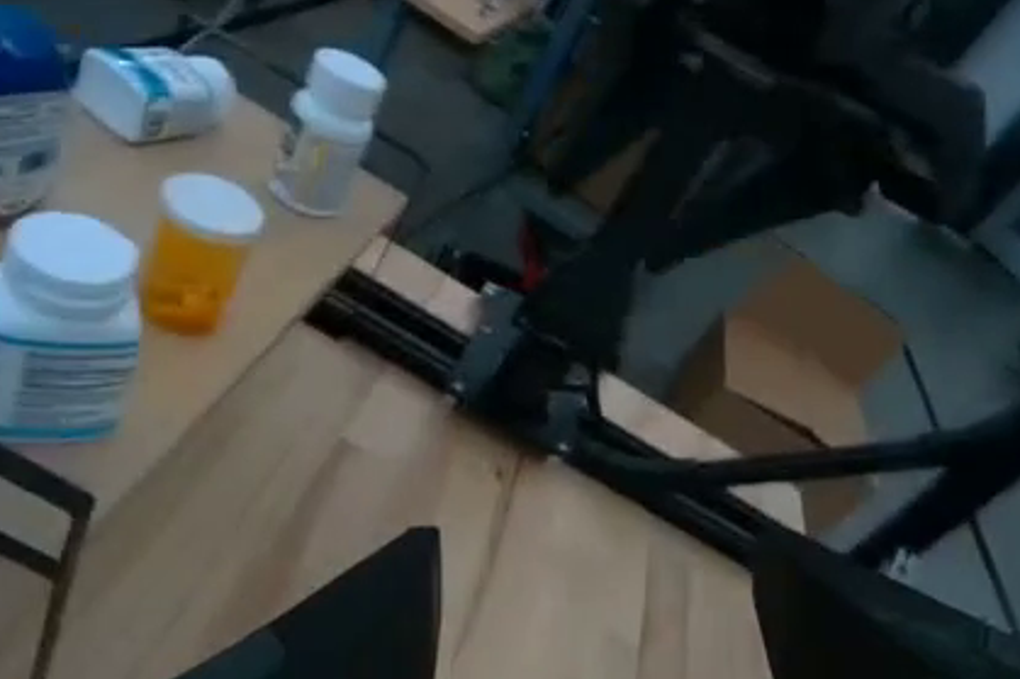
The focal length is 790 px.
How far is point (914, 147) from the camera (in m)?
0.25
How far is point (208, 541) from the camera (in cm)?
48.5
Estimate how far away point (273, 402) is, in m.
0.60
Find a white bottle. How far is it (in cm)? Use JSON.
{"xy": [59, 305], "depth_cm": 26.4}
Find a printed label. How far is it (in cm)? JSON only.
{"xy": [54, 385], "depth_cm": 28.5}
